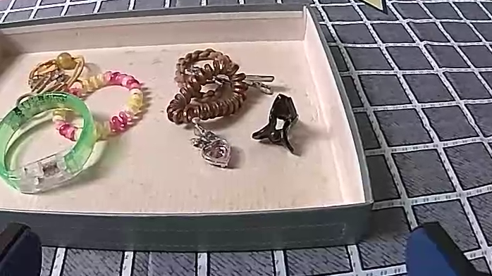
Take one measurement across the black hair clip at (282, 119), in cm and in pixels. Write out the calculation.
Real size ≈ 3.0 cm
Opposite edges: (274, 143), (290, 97)
Size in pixels = √((290 − 274)² + (143 − 97)²) = 49 px
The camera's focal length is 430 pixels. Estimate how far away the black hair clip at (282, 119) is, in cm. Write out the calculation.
Distance from the camera = focal length × real size ÷ size in pixels = 430 × 3.0 ÷ 49 = 26.3 cm
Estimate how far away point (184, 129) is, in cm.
28.4
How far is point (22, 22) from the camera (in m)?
0.362
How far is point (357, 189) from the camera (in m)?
0.218
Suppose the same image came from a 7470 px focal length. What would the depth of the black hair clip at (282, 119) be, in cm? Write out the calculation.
Distance from the camera = focal length × real size ÷ size in pixels = 7470 × 3.0 ÷ 49 = 457.3 cm
